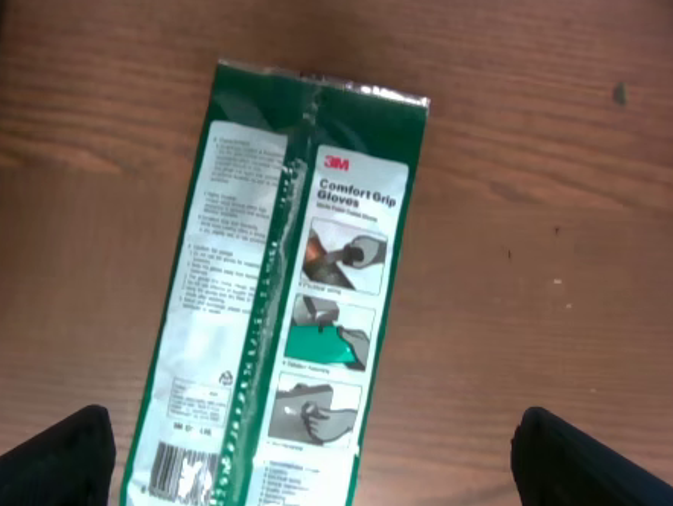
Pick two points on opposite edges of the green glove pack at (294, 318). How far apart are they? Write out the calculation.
Physical size ~ 14.0 cm
Opposite edges: (168, 294), (385, 336)
Size in the image = sqrt((385 - 168)**2 + (336 - 294)**2) = 221 px
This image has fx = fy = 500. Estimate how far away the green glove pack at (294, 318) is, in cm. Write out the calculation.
Depth = focal length * physical size / size in the image = 500 * 14.0 / 221 = 31.7 cm
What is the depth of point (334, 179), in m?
0.320
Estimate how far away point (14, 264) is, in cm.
30.6
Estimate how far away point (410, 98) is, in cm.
33.4
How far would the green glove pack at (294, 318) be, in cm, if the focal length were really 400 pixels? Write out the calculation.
Depth = focal length * physical size / size in the image = 400 * 14.0 / 221 = 25.3 cm
